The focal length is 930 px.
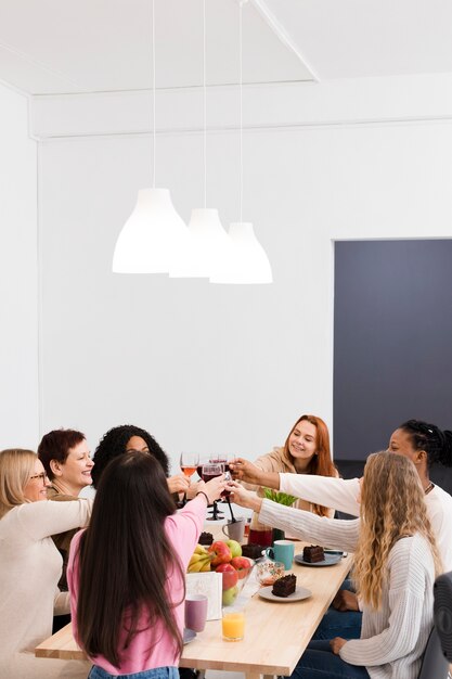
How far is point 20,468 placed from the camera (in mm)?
2895

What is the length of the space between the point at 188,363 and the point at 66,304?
828mm

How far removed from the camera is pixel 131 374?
17.8 ft

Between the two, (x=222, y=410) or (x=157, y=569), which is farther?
(x=222, y=410)

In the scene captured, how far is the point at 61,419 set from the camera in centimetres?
554

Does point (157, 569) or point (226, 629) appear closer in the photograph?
point (157, 569)

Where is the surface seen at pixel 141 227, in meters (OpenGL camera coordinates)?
(-0.26, 0.34, -2.81)

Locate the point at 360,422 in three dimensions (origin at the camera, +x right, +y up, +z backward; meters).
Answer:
(1.28, -0.79, -8.87)

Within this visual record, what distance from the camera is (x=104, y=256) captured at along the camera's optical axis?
5.46 metres

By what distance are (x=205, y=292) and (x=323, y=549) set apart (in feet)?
7.24

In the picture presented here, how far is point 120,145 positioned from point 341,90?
132cm

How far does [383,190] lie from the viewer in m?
5.06

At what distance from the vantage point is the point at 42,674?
266 cm

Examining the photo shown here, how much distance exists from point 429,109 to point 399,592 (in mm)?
3142

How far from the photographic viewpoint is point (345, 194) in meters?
5.12

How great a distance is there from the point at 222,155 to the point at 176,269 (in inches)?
96.4

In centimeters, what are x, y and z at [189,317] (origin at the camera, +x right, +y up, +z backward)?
(-21, 13, -535)

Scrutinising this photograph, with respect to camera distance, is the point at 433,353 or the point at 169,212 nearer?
the point at 169,212

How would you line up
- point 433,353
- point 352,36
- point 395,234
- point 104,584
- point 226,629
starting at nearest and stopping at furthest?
point 104,584 < point 226,629 < point 352,36 < point 395,234 < point 433,353

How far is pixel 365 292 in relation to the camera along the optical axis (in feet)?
28.9

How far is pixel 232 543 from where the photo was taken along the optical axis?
2926 millimetres

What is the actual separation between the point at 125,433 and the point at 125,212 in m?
1.74

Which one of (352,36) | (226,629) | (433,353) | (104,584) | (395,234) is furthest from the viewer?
(433,353)
